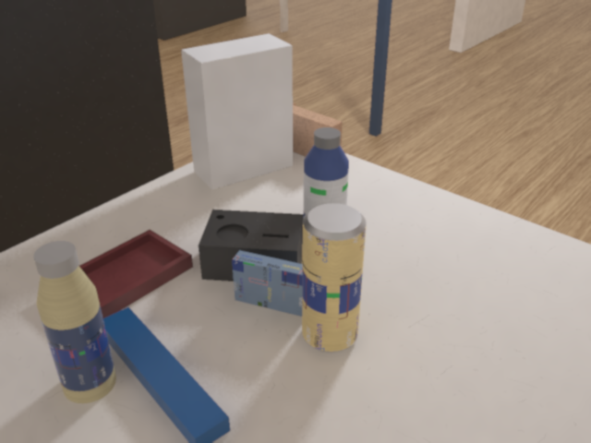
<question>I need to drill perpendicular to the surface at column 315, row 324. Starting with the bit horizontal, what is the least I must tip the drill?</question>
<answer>Roughly 0°.</answer>
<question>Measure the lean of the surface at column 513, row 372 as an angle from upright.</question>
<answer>Roughly 90°.</answer>
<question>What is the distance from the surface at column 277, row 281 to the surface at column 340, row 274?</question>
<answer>Roughly 9.8 cm.</answer>
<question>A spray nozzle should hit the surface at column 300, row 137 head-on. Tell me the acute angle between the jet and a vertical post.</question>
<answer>Roughly 90°.</answer>
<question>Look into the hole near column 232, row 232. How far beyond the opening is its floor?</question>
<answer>Roughly 0.4 cm.</answer>
